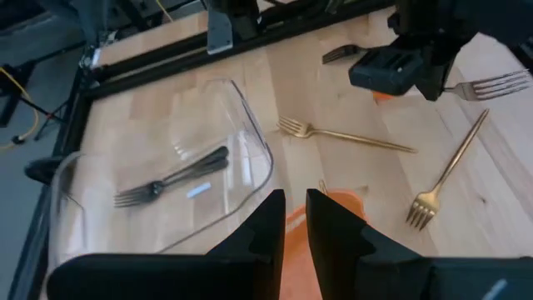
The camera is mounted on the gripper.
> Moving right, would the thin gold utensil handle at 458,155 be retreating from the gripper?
yes
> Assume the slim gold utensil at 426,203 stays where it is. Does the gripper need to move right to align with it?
yes
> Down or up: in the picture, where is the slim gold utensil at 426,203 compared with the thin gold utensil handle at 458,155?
down
